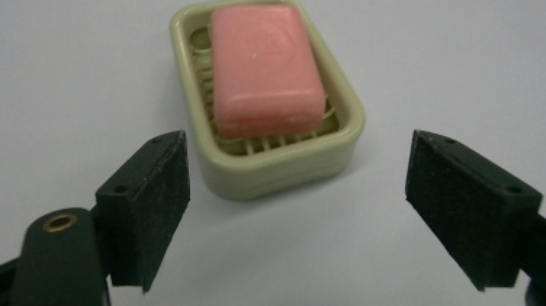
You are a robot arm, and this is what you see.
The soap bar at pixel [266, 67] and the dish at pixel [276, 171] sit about 50 mm from each other.
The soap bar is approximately 51 mm in width.
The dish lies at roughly 149 mm from the camera.
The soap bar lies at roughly 152 mm from the camera.
